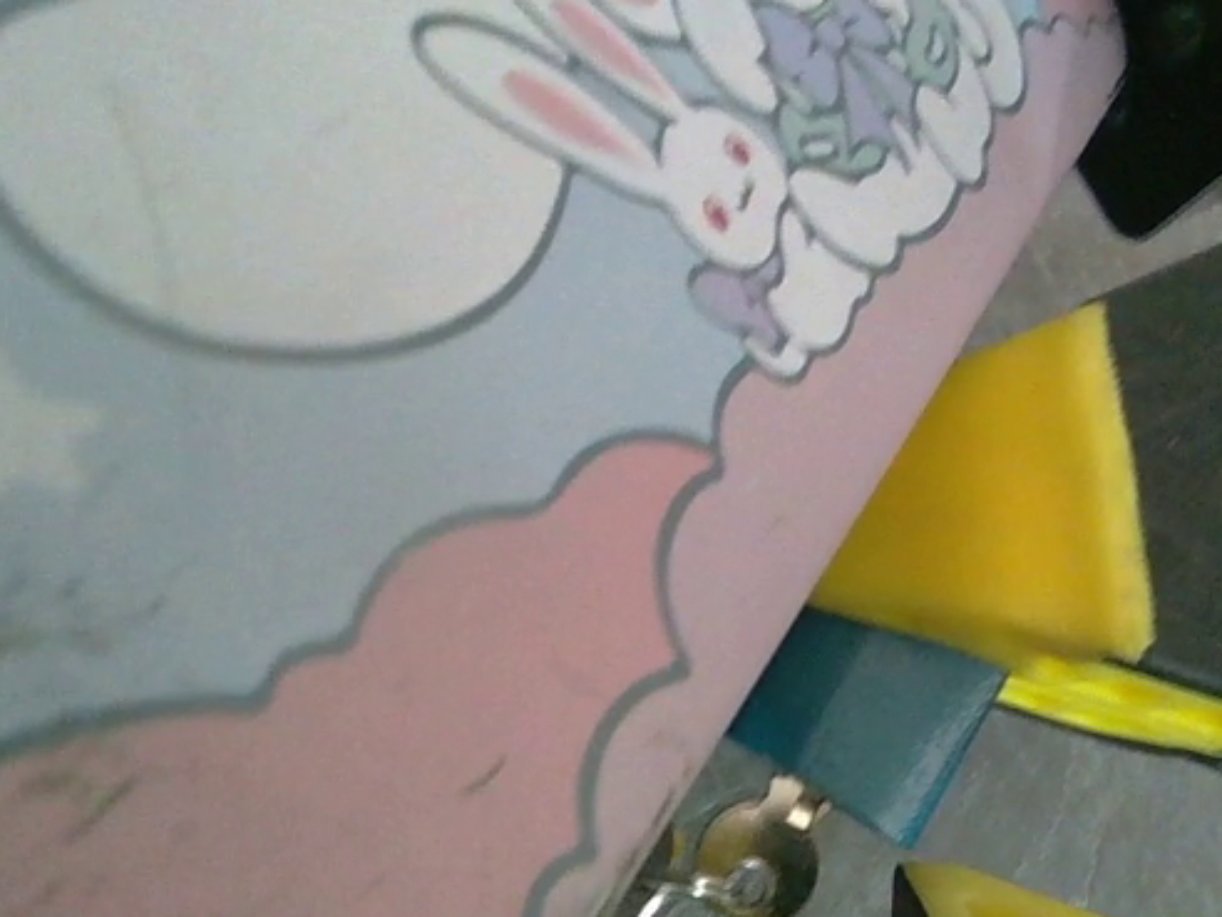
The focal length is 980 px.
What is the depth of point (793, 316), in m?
0.072
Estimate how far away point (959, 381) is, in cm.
9.8
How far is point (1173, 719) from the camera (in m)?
0.108
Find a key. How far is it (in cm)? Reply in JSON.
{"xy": [756, 863], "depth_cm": 15.5}
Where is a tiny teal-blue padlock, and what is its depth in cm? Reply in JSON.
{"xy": [880, 734], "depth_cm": 10.3}
